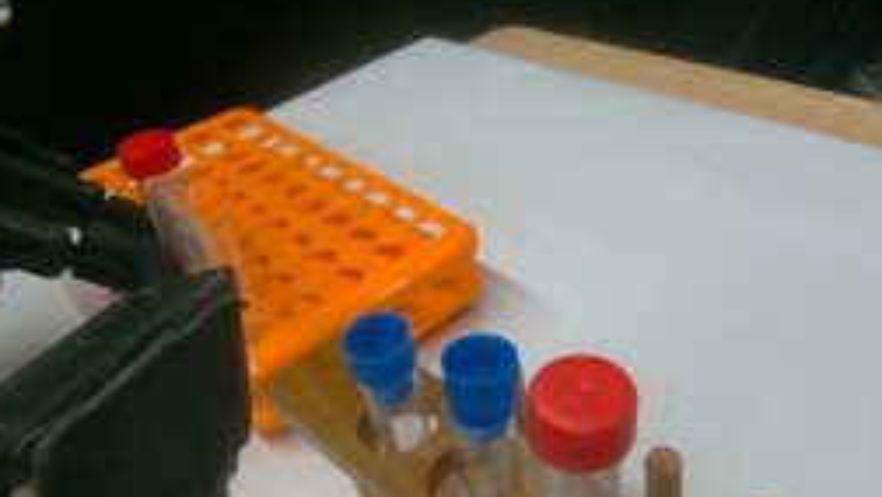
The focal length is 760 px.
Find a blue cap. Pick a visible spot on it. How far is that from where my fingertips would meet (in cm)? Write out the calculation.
Where the fingertips would meet: at (597, 299), depth ~ 11.2 cm
Blue cap: at (481, 358), depth ~ 16.1 cm
Ahead = object depth - fingertip depth = 16.1 - 11.2 = 4.9 cm
Right of the fingertips ~ -2.1 cm
Down from the fingertips ~ 1.5 cm
Total distance = sqrt(ahead**2 + right**2 + down**2) = sqrt(4.9**2 + (-2.1)**2 + 1.5**2) = 5.5 cm
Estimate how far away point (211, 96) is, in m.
1.101
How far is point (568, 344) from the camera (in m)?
0.345
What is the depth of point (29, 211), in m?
0.311
